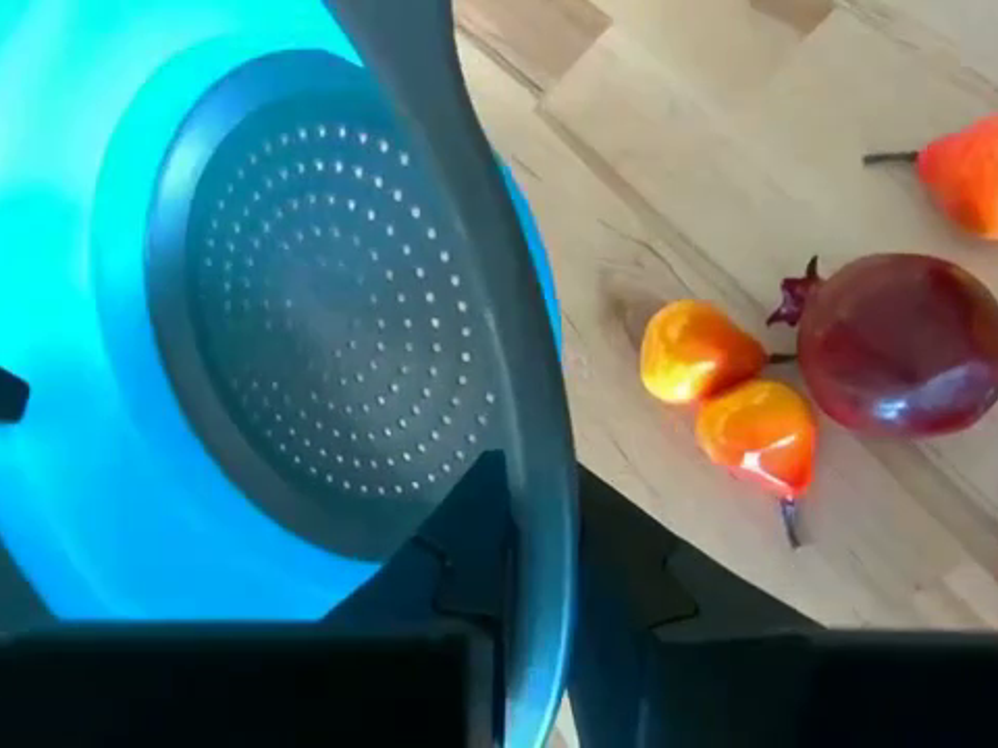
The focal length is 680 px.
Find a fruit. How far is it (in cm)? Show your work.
Pixel: (907, 350)
Edge pixels: (890, 254), (890, 435)
Apparent size = 435 − 254 = 181 px
Physical size ≈ 4.4 cm
Distance = focal length × physical size ÷ apparent size = 680 × 4.4 ÷ 181 = 16.5 cm
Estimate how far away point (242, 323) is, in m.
0.17
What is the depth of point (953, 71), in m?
0.19
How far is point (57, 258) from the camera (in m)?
0.17
